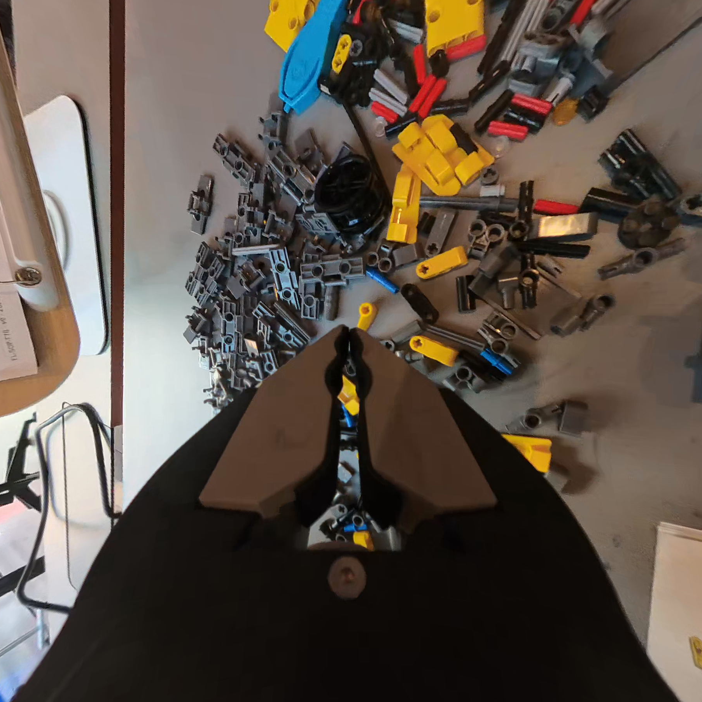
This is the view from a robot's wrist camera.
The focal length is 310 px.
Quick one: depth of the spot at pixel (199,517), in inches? Approximately 2.4in.
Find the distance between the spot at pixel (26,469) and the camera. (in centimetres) Approximately 183.9cm.
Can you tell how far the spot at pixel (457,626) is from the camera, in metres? Approximately 0.044m.
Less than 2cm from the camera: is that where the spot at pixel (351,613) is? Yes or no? No.
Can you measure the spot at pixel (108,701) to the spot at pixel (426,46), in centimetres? Approximately 21.9cm.
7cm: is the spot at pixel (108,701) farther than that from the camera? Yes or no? No.
